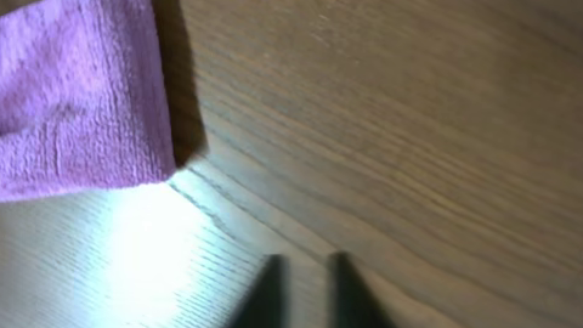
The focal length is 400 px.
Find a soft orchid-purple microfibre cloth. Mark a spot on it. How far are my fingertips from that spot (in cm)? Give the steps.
Where the fingertips would meet: pixel (302, 282), depth ≈ 9.5 cm
Soft orchid-purple microfibre cloth: pixel (44, 116), depth ≈ 22.3 cm
Forward = object depth - fingertip depth = 22.3 - 9.5 = 12.8 cm
Right of the fingertips ≈ -14.7 cm
Down from the fingertips ≈ -4.7 cm
Straight-line distance = sqrt(forward^2 + right^2 + down^2) = sqrt(12.8^2 + (-14.7)^2 + (-4.7)^2) = 20.1 cm
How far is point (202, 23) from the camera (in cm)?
24.4
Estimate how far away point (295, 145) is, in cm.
24.8
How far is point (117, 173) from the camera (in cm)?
22.0
